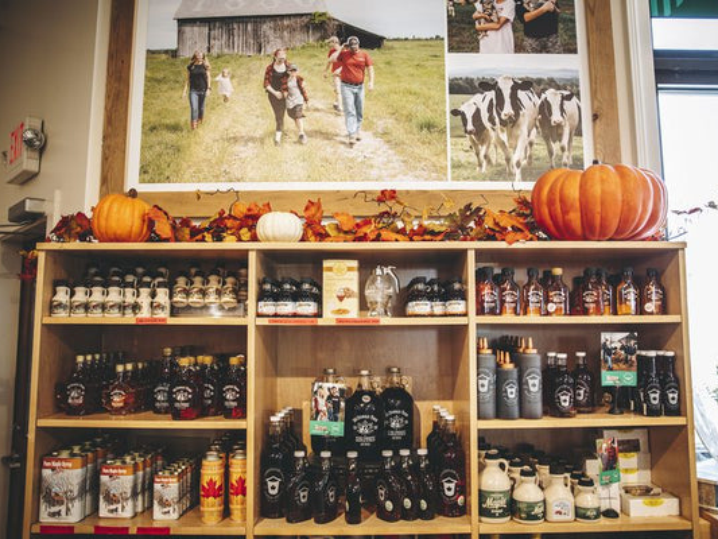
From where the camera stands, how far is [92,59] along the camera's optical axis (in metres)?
2.87

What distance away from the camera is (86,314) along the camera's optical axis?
2.21m

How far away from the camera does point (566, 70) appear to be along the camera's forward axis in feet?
9.18

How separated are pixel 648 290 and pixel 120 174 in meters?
2.68

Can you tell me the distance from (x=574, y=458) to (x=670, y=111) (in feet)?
6.83

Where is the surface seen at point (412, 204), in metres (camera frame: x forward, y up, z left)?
(2.66, 0.34, -0.28)

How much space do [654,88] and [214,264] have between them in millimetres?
2565

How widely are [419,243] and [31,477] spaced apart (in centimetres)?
188

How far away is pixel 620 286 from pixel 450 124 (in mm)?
1195

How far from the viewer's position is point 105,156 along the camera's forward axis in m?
2.77

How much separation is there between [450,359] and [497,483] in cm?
61

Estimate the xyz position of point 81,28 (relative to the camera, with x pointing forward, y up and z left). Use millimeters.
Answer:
(2987, 1415, 1634)

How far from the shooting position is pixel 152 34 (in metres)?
2.84

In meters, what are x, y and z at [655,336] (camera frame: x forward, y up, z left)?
(2.33, -0.31, -1.36)

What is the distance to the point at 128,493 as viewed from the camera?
2.12 m

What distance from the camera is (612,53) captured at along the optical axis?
2.83m

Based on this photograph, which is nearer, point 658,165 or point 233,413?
point 233,413

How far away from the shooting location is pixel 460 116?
9.03 ft

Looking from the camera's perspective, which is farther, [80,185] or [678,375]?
[80,185]

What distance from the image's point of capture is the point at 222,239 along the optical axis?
7.44 ft
